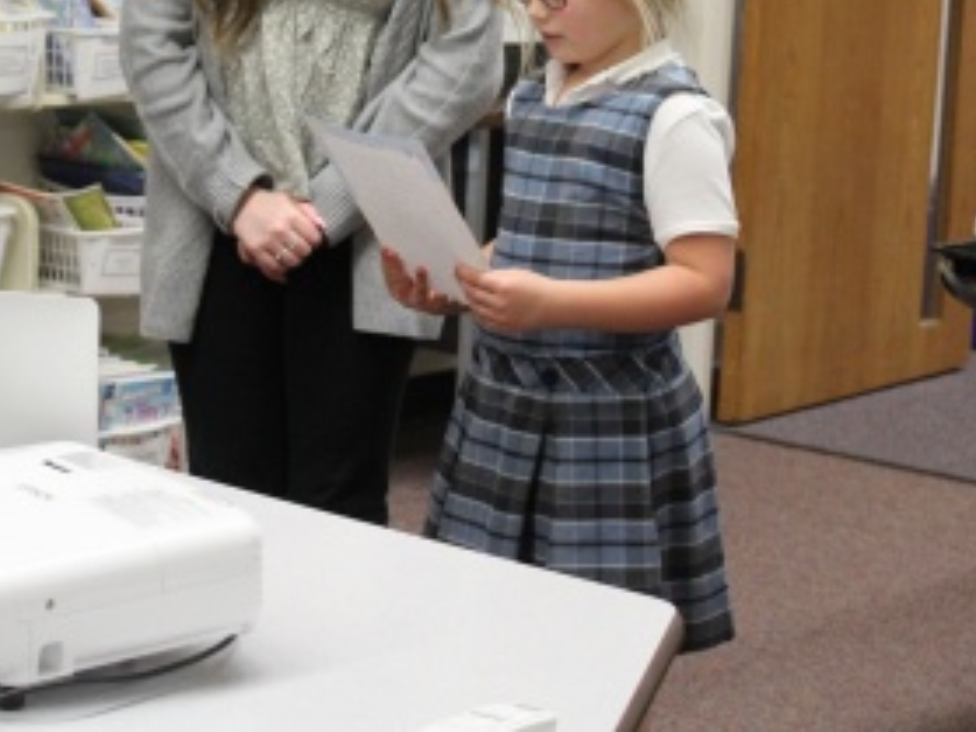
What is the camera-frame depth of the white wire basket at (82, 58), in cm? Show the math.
Edges: (46, 64), (122, 65)
Actual size across the line of sight ~ 11.7 cm
Size in the image = sqrt((122 - 46)**2 + (65 - 64)**2) = 76 px
Focal length ~ 2840 px
Depth = focal length * actual size / size in the image = 2840 * 11.7 / 76 = 437.2 cm
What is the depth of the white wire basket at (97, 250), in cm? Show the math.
Edges: (39, 247), (142, 247)
Actual size across the line of sight ~ 16.0 cm
Size in the image = 142 - 39 = 103 px
Depth = focal length * actual size / size in the image = 2840 * 16.0 / 103 = 441.2 cm
